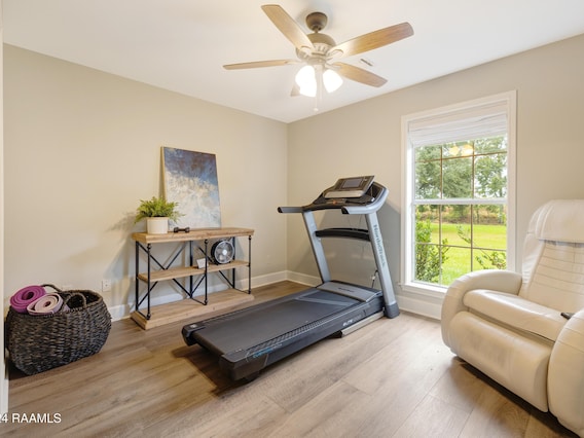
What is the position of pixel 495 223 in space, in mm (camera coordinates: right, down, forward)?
(1979, 46, 2716)

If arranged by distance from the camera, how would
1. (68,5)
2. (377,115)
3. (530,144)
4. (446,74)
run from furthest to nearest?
(377,115) → (446,74) → (530,144) → (68,5)

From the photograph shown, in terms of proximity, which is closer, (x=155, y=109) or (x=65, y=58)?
(x=65, y=58)

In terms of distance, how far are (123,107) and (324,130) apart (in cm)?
244

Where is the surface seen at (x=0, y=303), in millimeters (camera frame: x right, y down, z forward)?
(-1593, 465, 1613)

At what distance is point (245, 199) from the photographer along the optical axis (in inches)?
161

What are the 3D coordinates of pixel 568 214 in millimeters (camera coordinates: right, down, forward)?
(1998, -33, 2002)

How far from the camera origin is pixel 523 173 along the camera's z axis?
2.43 m

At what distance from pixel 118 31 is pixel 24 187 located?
5.07 feet

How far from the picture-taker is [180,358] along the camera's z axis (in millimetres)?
2244

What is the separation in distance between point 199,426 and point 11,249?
88.1 inches

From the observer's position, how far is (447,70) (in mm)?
2744

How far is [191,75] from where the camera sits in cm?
295

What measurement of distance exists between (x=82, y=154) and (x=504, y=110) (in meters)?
3.95

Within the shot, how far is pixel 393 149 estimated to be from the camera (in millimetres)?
3301

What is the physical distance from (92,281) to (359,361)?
103 inches

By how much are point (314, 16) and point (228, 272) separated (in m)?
3.08

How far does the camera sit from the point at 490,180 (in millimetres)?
2742

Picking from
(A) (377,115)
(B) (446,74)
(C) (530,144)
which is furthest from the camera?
(A) (377,115)

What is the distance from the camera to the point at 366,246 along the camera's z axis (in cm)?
356

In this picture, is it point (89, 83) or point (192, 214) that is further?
point (192, 214)

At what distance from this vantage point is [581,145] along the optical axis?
2.15m

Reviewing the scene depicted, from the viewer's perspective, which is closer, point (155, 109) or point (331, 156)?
point (155, 109)
